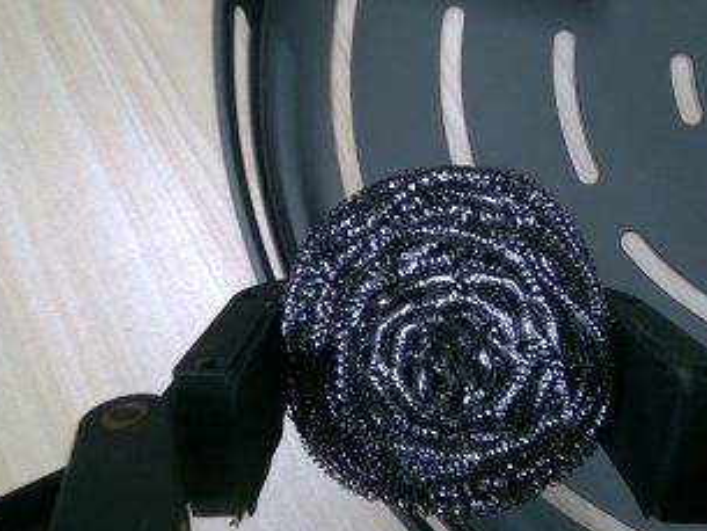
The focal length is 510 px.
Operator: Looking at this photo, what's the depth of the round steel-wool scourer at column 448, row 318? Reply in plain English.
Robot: The estimated depth of the round steel-wool scourer at column 448, row 318 from the camera is 7.6 centimeters.
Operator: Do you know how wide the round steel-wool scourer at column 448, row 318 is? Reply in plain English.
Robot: The breadth of the round steel-wool scourer at column 448, row 318 is about 5.1 centimeters.
